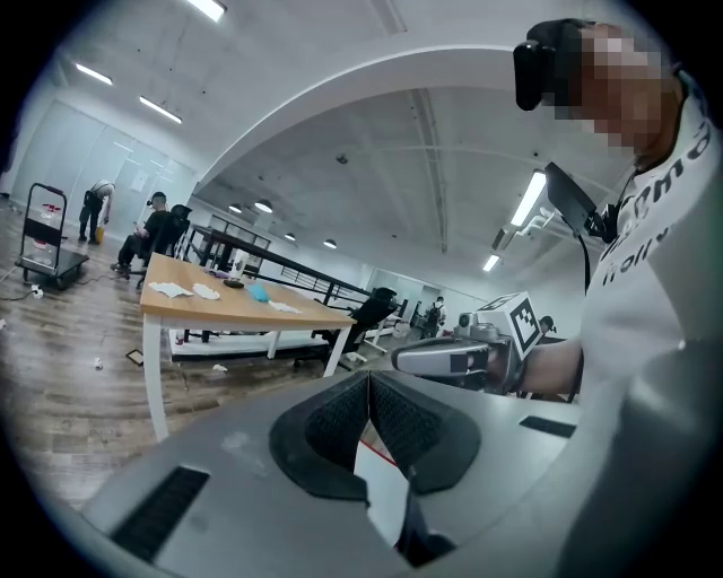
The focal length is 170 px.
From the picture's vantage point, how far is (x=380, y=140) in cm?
233.9

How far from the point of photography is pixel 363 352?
2.866 m

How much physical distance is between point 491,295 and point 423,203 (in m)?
3.685

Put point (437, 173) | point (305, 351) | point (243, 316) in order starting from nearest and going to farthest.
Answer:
point (243, 316)
point (305, 351)
point (437, 173)

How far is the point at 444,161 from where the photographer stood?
2341 mm

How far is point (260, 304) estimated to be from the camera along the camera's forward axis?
73.9 cm

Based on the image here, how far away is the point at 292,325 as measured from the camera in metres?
0.750

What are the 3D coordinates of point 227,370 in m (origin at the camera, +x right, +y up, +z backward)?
(-1.106, -0.658, -1.080)

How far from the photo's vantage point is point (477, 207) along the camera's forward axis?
3.011 metres

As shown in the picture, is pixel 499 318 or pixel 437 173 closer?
pixel 499 318

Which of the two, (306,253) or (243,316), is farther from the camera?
(306,253)

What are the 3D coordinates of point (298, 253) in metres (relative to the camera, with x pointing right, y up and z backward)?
(-2.444, 1.316, -5.985)

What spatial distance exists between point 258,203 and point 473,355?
549.9 centimetres

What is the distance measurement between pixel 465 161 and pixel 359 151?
6.143 ft

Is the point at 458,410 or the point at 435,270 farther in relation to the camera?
the point at 435,270

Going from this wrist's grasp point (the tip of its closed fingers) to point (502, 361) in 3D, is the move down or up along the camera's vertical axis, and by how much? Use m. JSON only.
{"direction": "down", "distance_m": 0.028}

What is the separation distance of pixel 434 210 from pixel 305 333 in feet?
12.407

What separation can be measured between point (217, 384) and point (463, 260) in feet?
20.904

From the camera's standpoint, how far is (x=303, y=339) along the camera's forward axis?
2.174 metres

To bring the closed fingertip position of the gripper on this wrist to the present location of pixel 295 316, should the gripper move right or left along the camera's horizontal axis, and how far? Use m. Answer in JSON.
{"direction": "left", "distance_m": 0.348}

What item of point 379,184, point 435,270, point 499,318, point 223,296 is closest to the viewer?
point 499,318

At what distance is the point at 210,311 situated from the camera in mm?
430

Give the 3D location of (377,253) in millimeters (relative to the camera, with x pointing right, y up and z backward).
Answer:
(421, 1209, -5691)

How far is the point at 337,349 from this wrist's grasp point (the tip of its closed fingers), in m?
1.261

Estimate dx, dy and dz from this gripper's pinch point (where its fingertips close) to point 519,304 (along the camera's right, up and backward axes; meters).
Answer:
(0.175, 0.035, -0.053)

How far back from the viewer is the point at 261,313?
0.631 meters

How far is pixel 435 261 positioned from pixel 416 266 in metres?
0.704
